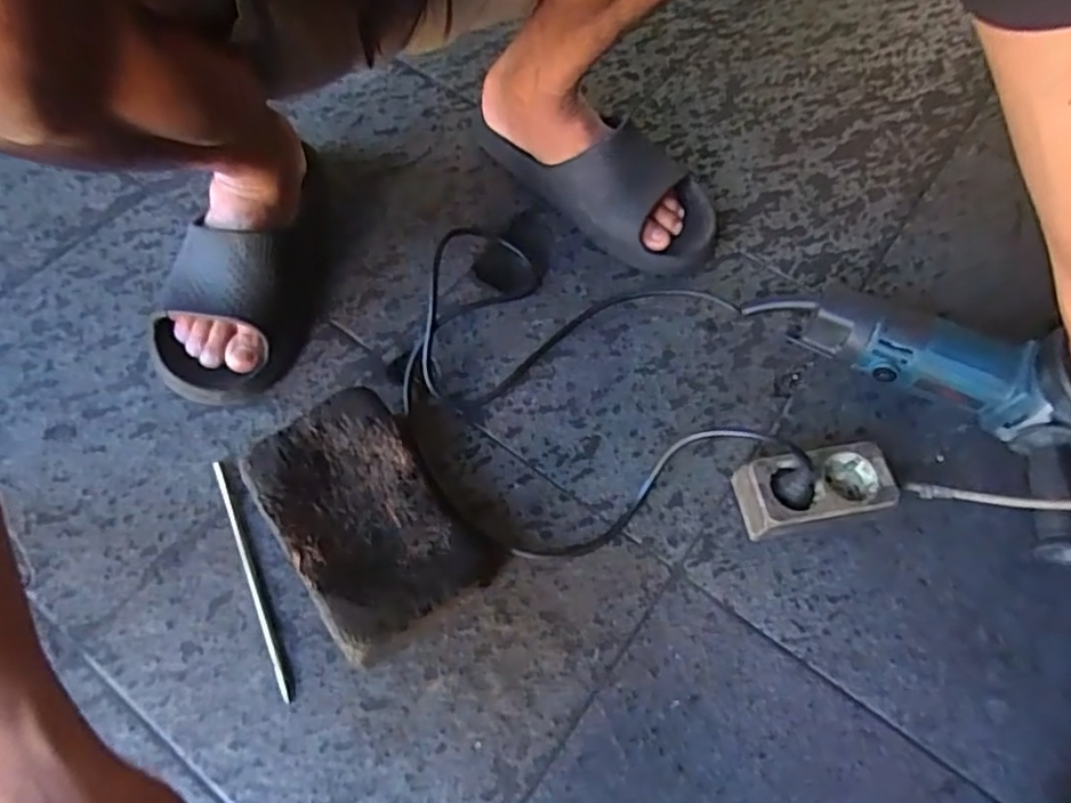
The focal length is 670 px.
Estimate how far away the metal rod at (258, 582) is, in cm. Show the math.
Endpoints: (218, 461), (291, 702)
Actual span: about 18.3 cm
Apparent span = sqrt((291 - 218)^2 + (702 - 461)^2) = 252 px
Depth = focal length * actual span / apparent span = 670 * 18.3 / 252 = 48.7 cm
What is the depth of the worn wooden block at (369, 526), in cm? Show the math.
Endpoints: (298, 416), (441, 613)
Actual span: about 17.4 cm
Apparent span = sqrt((441 - 298)^2 + (613 - 416)^2) = 243 px
Depth = focal length * actual span / apparent span = 670 * 17.4 / 243 = 48.0 cm
